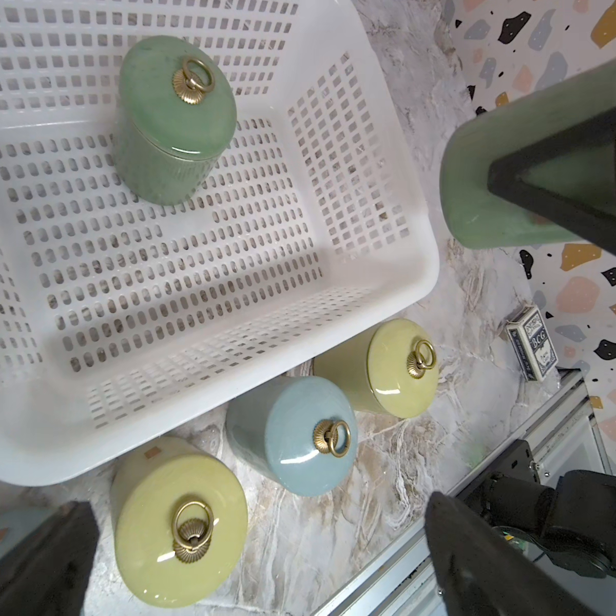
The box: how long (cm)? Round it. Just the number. 10
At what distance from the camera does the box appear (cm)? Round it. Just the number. 50
